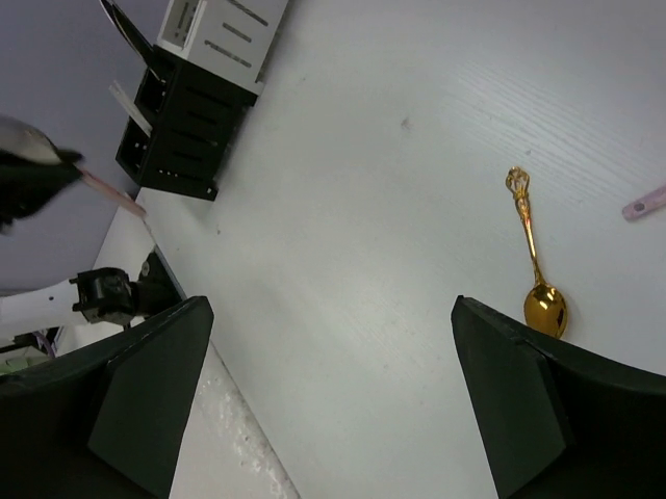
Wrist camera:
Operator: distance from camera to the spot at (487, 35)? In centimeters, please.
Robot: 41.3 centimeters
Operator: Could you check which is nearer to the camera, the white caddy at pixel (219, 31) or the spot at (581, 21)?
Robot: the spot at (581, 21)
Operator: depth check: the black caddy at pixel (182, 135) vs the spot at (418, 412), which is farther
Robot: the black caddy at pixel (182, 135)
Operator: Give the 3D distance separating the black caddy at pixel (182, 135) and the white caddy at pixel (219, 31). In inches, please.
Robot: 5.9 inches
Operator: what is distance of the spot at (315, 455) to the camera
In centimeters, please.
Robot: 50.5 centimeters
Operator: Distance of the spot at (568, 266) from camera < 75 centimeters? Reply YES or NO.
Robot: YES
